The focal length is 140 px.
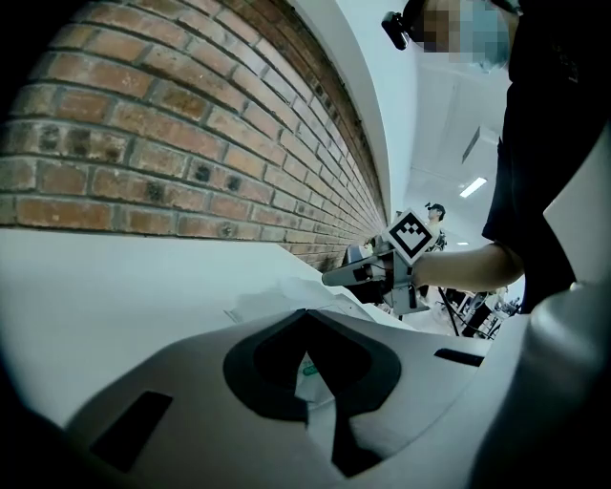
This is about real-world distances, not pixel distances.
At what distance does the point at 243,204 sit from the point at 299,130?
29.4cm

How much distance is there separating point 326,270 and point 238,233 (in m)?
0.88

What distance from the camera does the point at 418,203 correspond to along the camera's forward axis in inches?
144.87

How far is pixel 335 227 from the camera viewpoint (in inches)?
36.48

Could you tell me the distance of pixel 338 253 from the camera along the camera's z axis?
1.20 m

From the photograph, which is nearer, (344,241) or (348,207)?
(348,207)

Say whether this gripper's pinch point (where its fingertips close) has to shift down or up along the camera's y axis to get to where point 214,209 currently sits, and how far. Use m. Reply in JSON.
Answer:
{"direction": "up", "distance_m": 0.126}

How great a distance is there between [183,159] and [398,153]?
4.828 ft

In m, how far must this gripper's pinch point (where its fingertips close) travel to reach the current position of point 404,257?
0.15

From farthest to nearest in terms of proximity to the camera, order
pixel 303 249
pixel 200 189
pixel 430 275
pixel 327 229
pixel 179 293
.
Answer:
pixel 327 229 → pixel 303 249 → pixel 200 189 → pixel 430 275 → pixel 179 293

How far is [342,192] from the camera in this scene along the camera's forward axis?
2.631 feet

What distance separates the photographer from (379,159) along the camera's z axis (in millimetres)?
875

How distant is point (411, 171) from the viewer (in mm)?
3137

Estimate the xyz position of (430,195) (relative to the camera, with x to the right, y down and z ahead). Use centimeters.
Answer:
(372.3, -135.4, 344.0)

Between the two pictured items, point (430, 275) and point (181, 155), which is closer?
point (430, 275)

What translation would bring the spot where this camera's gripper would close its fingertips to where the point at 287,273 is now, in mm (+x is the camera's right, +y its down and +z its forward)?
(-54, 31, 247)

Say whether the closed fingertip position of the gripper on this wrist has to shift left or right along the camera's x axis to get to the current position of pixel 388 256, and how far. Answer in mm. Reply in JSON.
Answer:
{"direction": "right", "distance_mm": 115}

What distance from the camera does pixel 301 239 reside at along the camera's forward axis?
658 millimetres

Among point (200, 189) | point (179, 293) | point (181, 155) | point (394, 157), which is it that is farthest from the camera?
point (394, 157)

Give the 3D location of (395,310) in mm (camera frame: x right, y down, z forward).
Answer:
(145, 115, 198)

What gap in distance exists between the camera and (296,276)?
1.174 feet

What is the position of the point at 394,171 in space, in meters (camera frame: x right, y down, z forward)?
(0.827, -0.644, 1.147)

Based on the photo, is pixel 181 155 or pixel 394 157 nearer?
pixel 181 155

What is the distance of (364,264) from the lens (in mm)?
215

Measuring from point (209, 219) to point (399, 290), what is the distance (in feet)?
1.36

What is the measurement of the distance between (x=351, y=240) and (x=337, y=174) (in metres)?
0.83

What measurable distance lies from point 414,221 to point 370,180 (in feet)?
3.76
